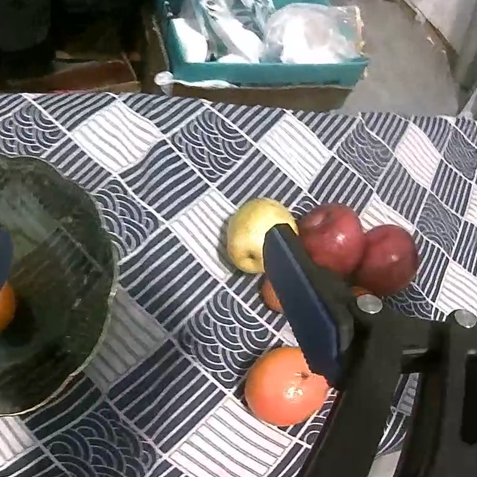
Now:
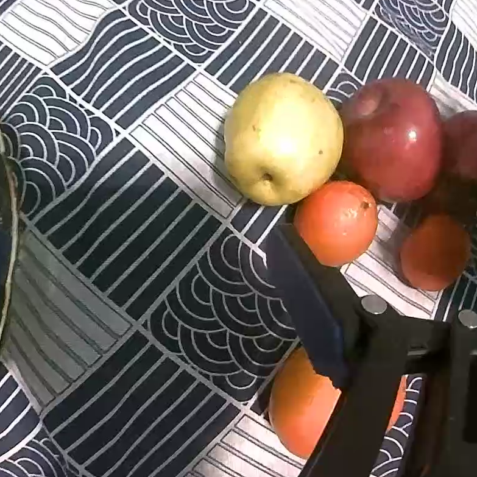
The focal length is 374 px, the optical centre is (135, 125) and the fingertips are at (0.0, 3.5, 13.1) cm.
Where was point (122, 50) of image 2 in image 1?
[166, 169]
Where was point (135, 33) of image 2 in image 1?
[174, 158]
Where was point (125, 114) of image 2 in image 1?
[167, 212]
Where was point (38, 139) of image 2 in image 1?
[110, 220]
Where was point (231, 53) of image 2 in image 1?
[234, 177]
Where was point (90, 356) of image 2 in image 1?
[141, 352]
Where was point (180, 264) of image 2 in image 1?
[194, 303]
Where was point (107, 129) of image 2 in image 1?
[156, 220]
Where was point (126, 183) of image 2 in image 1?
[165, 254]
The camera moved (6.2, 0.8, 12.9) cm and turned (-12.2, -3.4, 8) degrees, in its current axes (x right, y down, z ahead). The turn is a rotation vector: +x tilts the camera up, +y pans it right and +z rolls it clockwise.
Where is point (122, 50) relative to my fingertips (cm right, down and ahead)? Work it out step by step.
Match in image 1: (166, 169)
Lens distortion: small
Without the rotation = (166, 169) rotated by (12.2, 3.4, -8) degrees = (189, 83)
Parallax in x = 189 - 122 = 67 px
Pixels from centre = 189 - 135 = 54 px
Depth = (focal length * move right - pixels from centre * move ahead) / parallax = (374 * 6.2 - 54 * 12.9) / 67 = (2318.8 - 696.6) / 67 = 1622.2 / 67 = 24.2 cm
Right of the camera = (x - centre x) * depth / focal length = (122 - 135) * 24.2 / 374 = -0.8 cm
Down from the camera = (y - centre y) * depth / focal length = (50 - 125) * 24.2 / 374 = -4.9 cm
From the fingertips = (right, down, depth) - fingertips = (-0.8, -4.9, 24.2) - (0.0, 3.5, 13.1) = (-0.8, -8.4, 11.1) cm
If I closed now, would that point be between the fingertips? no
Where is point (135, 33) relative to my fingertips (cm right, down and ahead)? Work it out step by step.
Match in image 1: (174, 158)
Lens distortion: small
Without the rotation = (174, 158) rotated by (12.2, 3.4, -8) degrees = (196, 71)
Parallax in x = 196 - 135 = 61 px
Pixels from centre = 196 - 135 = 61 px
Depth = (focal length * move right - pixels from centre * move ahead) / parallax = (374 * 6.2 - 61 * 12.9) / 61 = (2318.8 - 786.9) / 61 = 1531.9 / 61 = 25.1 cm
Right of the camera = (x - centre x) * depth / focal length = (135 - 135) * 25.1 / 374 = 0.0 cm
Down from the camera = (y - centre y) * depth / focal length = (33 - 125) * 25.1 / 374 = -6.2 cm
From the fingertips = (right, down, depth) - fingertips = (0.0, -6.2, 25.1) - (0.0, 3.5, 13.1) = (0.0, -9.7, 12.0) cm
If I closed now, would that point be between the fingertips? no
